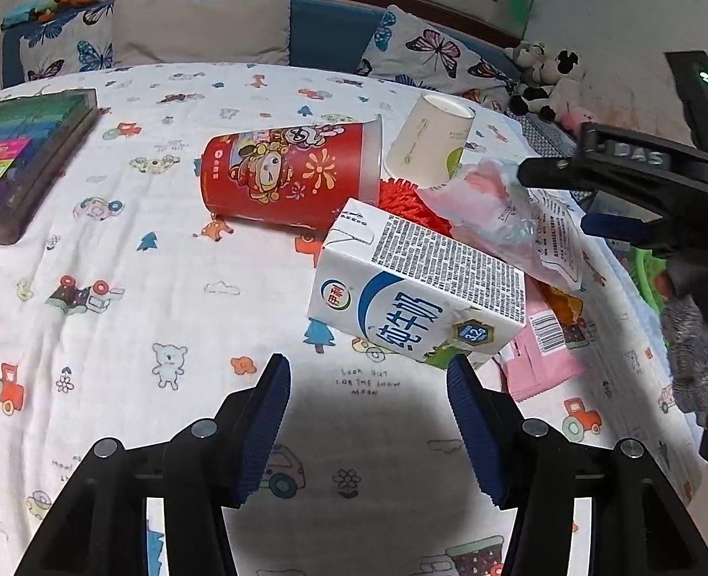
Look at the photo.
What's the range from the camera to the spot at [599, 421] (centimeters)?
20.4 cm
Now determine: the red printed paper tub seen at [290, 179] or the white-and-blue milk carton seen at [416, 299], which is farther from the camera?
the red printed paper tub
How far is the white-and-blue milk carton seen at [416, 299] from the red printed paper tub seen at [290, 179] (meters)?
0.102 m
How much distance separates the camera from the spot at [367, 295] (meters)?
0.177 m
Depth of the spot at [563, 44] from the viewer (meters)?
1.072 m
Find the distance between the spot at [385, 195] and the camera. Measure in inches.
9.0 in
